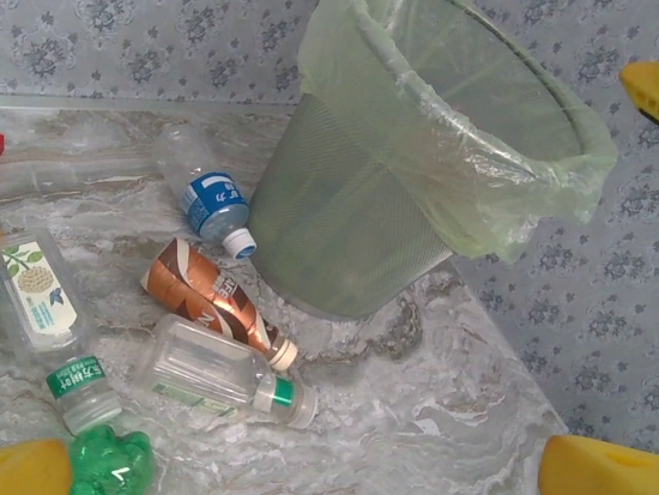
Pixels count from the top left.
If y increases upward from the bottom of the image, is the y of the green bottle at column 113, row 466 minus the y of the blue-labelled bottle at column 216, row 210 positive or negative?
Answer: negative
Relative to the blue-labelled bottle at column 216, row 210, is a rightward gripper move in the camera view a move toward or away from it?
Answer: away from
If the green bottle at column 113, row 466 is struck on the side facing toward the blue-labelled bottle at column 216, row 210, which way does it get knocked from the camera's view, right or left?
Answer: left
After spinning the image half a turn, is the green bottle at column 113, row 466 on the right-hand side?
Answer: yes
